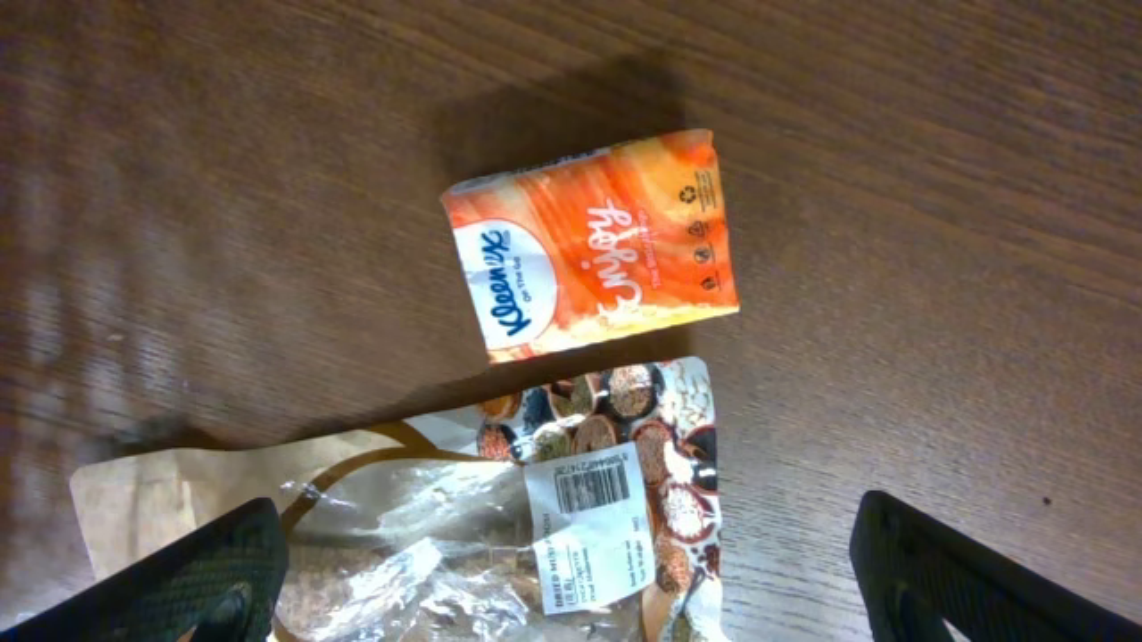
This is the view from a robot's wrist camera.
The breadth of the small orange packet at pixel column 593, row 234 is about 5.1 cm.
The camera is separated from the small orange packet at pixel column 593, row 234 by 15.7 cm.
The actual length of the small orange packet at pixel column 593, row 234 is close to 7.2 cm.
